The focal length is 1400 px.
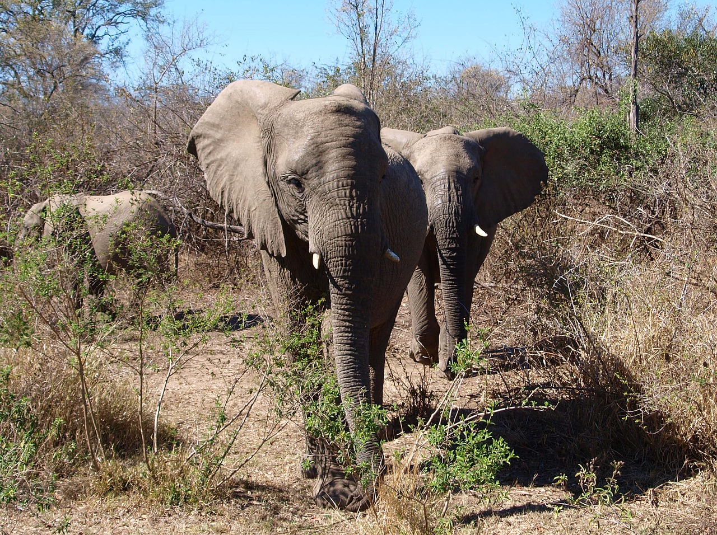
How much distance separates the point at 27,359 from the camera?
9.16 metres

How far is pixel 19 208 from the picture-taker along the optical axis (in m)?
14.7

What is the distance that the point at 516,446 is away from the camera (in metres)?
9.73

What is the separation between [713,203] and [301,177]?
337 cm

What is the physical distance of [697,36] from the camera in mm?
30125

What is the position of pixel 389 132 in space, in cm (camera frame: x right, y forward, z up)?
(34, 1548, 150)

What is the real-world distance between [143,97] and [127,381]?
460 inches

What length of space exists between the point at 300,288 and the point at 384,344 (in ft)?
4.08

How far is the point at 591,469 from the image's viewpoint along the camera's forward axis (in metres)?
8.14

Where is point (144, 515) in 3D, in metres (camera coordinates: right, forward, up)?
(-1.17, 7.61, -1.35)

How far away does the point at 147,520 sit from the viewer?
7523 millimetres

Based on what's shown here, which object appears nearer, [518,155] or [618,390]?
[618,390]

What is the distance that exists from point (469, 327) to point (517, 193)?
314 inches

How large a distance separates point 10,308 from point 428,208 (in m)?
5.74

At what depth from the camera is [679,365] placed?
28.6 ft

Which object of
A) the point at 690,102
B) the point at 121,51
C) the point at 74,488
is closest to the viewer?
the point at 74,488

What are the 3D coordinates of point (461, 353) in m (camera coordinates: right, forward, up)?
(0.51, 7.00, -0.43)

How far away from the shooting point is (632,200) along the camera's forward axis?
1616 centimetres

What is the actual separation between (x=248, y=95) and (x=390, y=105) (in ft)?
52.7

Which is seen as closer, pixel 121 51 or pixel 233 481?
pixel 233 481

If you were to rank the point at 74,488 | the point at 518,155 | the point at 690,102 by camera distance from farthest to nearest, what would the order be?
1. the point at 690,102
2. the point at 518,155
3. the point at 74,488

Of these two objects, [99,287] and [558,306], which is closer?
[558,306]

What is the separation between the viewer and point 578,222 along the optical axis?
14.9m
